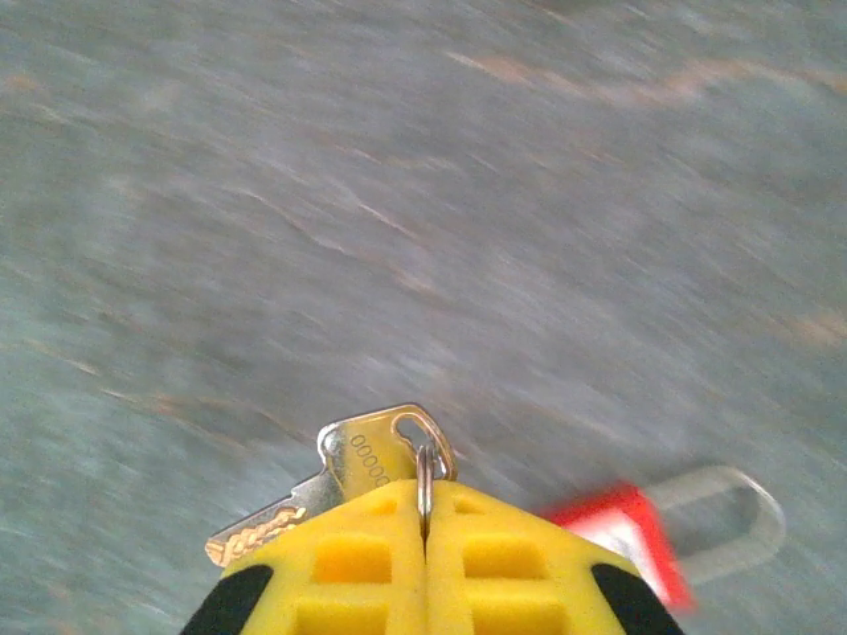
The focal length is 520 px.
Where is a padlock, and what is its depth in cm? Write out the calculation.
Pixel: (618, 519)
Endpoints: (651, 485), (694, 606)
Apparent size = sqrt((694 - 651)**2 + (606 - 485)**2) = 128 px
Real size ~ 4.5 cm
Depth = focal length * real size / apparent size = 520 * 4.5 / 128 = 18.3 cm
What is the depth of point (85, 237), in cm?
24.1
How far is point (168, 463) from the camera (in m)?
0.221
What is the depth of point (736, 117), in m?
0.210
